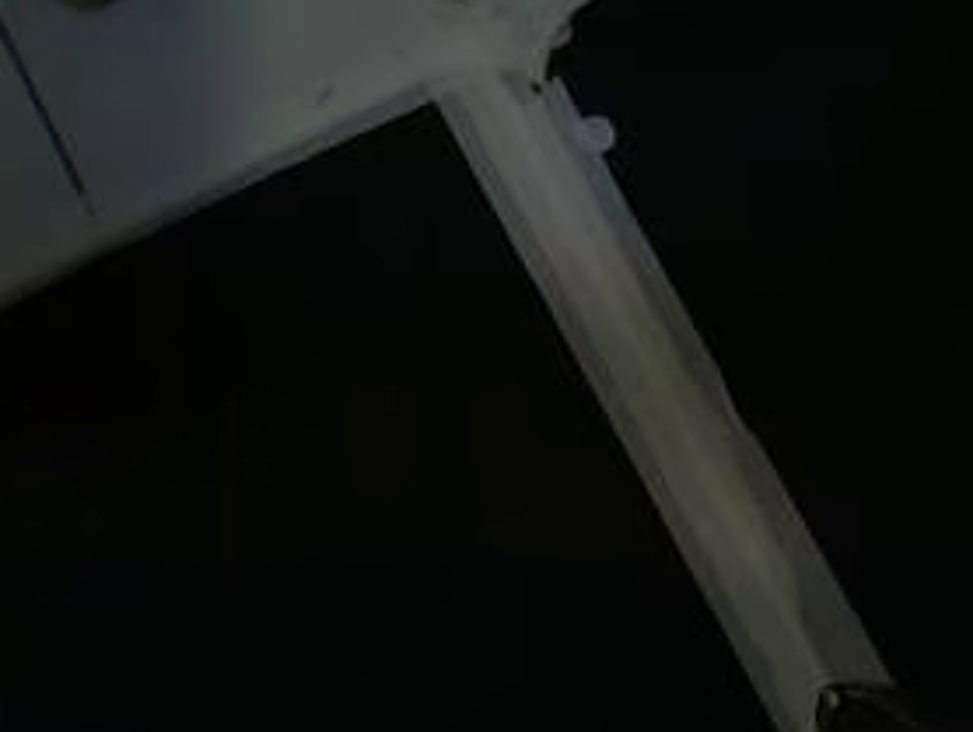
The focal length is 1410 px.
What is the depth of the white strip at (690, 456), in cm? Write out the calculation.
Actual size ~ 5.7 cm
Endpoints: (645, 481), (744, 427)
Apparent size = sqrt((744 - 645)**2 + (481 - 427)**2) = 113 px
Distance from the camera = focal length * actual size / apparent size = 1410 * 5.7 / 113 = 71.1 cm
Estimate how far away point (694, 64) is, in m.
0.712
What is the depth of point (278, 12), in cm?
70.3
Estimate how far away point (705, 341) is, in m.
0.702
